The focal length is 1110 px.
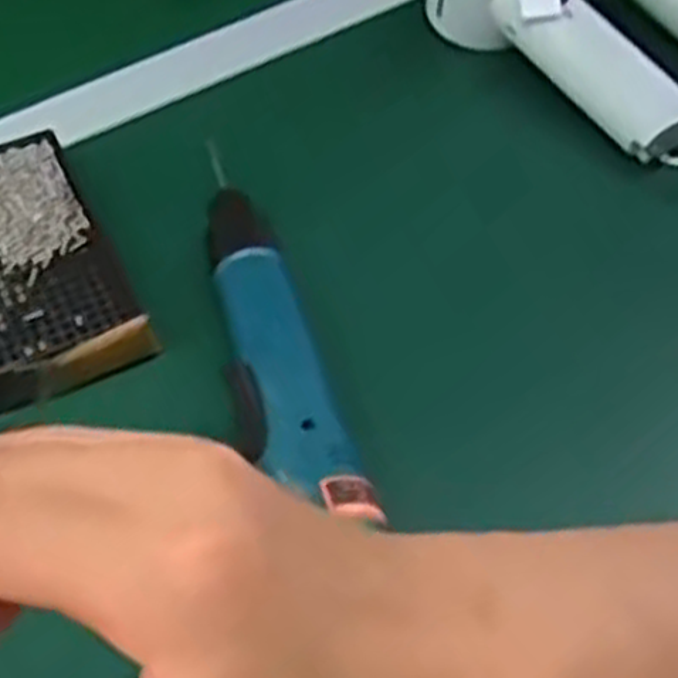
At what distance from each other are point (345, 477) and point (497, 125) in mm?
312

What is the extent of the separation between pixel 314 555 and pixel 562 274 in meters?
0.441

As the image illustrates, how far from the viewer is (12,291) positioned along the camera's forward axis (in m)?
0.484

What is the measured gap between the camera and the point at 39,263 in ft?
1.616

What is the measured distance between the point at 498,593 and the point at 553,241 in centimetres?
39.8

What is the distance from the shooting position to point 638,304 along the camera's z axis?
0.626m

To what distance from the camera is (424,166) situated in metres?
0.711

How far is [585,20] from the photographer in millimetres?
553

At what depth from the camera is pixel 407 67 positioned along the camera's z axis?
0.672 metres

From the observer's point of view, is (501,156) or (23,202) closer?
(23,202)

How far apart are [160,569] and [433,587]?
8.2 centimetres

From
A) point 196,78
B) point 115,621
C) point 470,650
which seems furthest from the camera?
point 196,78

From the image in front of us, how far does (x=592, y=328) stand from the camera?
2.223 feet

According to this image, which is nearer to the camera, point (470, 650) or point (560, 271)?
point (470, 650)

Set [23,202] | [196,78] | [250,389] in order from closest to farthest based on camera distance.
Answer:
[250,389] < [23,202] < [196,78]

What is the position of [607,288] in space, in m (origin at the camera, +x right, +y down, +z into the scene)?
(0.155, -0.029, 0.641)

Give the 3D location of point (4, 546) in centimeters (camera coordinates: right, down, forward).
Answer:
(-6.9, 4.3, 22.9)

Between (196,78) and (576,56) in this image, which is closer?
(576,56)

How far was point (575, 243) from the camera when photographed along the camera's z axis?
0.639 metres

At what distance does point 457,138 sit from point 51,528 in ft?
1.602

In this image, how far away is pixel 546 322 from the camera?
70.8 centimetres

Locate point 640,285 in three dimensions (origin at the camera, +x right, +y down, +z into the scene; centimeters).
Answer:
(16.7, -3.0, 61.5)

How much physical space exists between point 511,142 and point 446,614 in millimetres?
408
